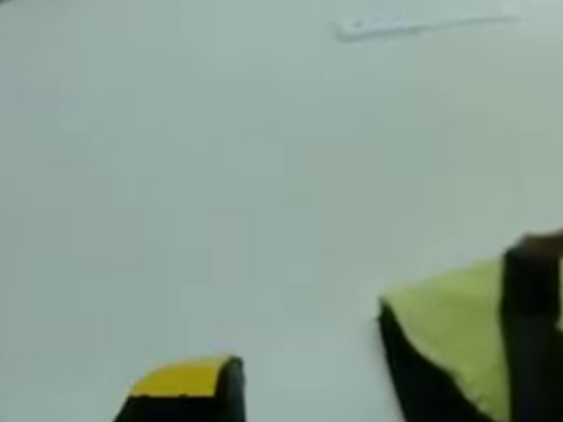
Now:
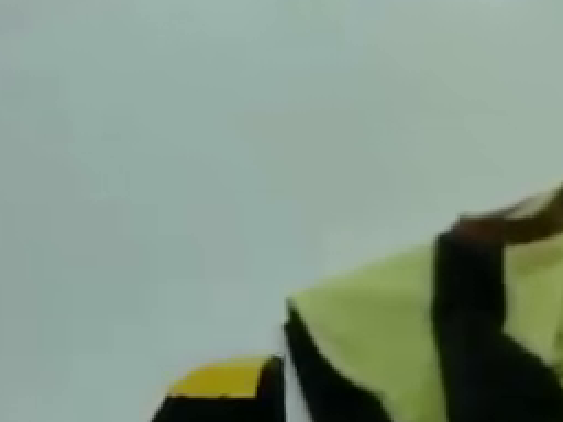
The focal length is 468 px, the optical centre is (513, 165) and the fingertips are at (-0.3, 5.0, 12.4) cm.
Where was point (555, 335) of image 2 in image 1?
out of view
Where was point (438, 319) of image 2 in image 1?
[504, 315]
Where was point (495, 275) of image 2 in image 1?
[552, 282]
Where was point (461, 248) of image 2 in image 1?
[523, 260]
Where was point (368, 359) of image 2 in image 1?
[446, 345]
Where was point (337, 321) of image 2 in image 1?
[421, 315]
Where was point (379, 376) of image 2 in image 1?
[455, 359]
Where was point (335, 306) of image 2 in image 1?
[420, 303]
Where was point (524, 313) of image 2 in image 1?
out of view
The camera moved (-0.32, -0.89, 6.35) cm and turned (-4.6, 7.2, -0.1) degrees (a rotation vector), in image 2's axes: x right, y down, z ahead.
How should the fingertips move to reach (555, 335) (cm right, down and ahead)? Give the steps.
Match in image 1: out of view, so can't triangulate
Depth: about 25.9 cm
Right of the camera: about 2.4 cm
Down from the camera: about 9.9 cm
Offset = (right, down, depth) - fingertips = (2.4, 9.9, 25.9) - (-0.3, 5.0, 12.4) = (2.7, 4.9, 13.5) cm
If I closed now, would that point be between the fingertips? no
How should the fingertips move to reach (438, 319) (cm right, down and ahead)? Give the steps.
Match in image 1: (504, 315)
Lens distortion: small
With the camera's turn undone = (504, 315) rotated by (4.6, -7.2, 0.1) degrees = (445, 276)
Disparity in y = 276 - 319 = -43 px
Pixels from centre = 276 - 165 = 111 px
Depth = (focal length * move down - pixels from centre * move ahead) / disparity = (468 * (-0.89) - 111 * 6.35) / (-43) = (-416.52 - 704.85) / (-43) = -1121.37 / (-43) = 26.1 cm
Right of the camera: about -4.4 cm
Down from the camera: about 9.0 cm
Offset = (right, down, depth) - fingertips = (-4.4, 9.0, 26.1) - (-0.3, 5.0, 12.4) = (-4.1, 4.0, 13.7) cm
If I closed now, would that point be between the fingertips? no
